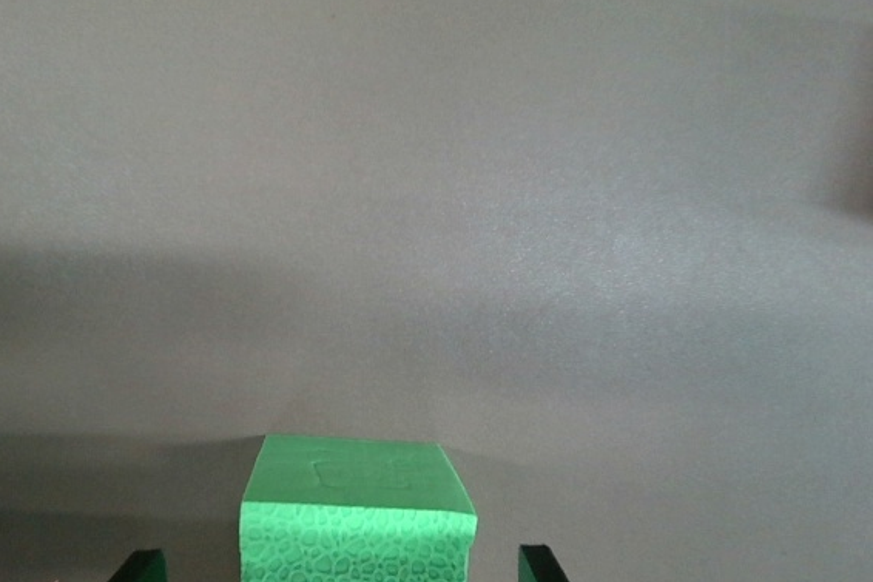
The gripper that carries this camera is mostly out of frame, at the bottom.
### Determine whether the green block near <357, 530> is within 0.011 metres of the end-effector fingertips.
No.

